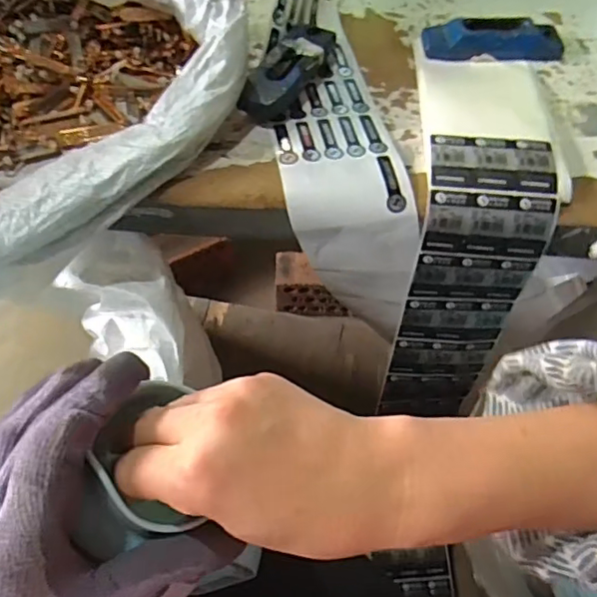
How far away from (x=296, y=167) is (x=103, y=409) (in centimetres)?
29.7

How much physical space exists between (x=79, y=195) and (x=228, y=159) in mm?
122

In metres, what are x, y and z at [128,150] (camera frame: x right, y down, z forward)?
(-0.130, -0.113, 0.434)

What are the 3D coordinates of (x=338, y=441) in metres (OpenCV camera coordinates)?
(0.015, 0.054, 0.213)

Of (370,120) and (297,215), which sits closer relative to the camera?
(297,215)

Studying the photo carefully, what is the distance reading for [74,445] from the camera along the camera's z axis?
0.21 m

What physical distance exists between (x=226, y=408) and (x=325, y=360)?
895 millimetres

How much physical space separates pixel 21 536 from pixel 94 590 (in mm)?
36

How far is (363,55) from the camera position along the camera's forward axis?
57.2cm

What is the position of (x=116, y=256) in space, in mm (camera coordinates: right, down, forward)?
(-162, -38, 506)

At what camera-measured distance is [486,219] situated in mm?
453

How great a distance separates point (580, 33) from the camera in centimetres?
59.6

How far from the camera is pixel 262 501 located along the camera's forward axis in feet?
0.65

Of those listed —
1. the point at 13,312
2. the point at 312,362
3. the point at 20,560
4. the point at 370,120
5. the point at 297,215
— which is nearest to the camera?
the point at 20,560

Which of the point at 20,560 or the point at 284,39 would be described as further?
the point at 284,39

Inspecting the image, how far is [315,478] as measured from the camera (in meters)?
0.20

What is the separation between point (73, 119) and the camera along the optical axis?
0.48m

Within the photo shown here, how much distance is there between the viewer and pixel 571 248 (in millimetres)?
475

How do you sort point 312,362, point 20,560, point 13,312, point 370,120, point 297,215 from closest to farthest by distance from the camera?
1. point 20,560
2. point 297,215
3. point 370,120
4. point 13,312
5. point 312,362

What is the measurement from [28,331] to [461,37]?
543 millimetres

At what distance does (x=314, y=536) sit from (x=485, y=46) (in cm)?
51.6

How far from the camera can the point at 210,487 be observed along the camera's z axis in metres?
0.20

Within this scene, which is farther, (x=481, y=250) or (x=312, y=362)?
(x=312, y=362)
